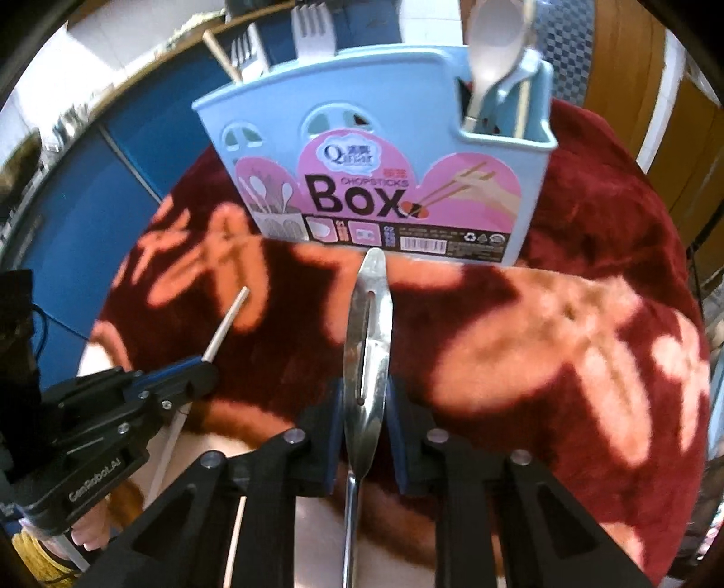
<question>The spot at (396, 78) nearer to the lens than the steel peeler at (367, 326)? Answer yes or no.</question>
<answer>Yes.</answer>
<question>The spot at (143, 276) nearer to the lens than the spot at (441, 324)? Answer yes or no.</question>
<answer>No.</answer>
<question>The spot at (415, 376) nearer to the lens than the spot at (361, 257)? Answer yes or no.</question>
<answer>Yes.</answer>
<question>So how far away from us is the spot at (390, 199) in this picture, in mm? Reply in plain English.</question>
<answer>Roughly 128 mm from the viewpoint.</answer>
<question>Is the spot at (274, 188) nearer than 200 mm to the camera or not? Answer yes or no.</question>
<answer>Yes.</answer>
